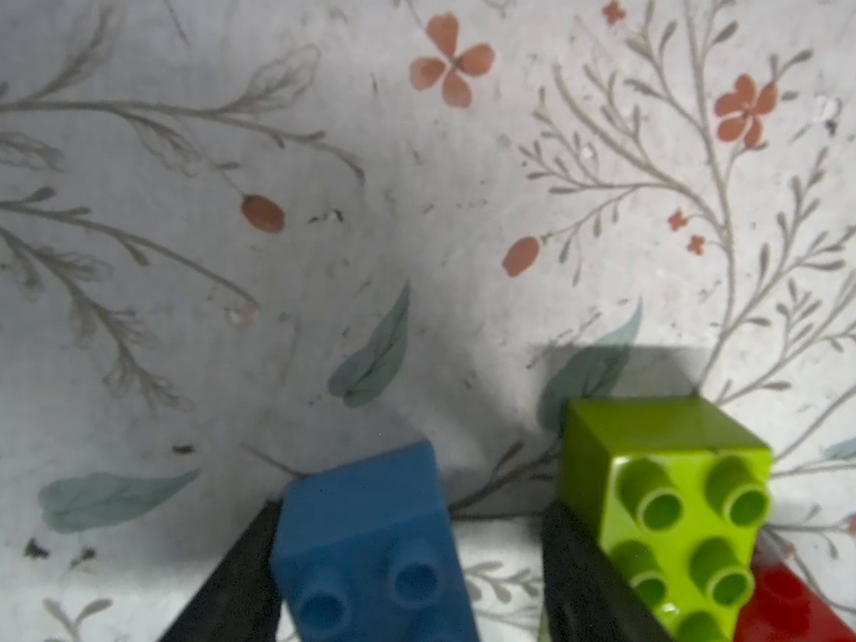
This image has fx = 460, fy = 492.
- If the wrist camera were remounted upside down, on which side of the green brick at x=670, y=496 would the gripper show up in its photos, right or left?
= right
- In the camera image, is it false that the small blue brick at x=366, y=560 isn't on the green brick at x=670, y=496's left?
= yes
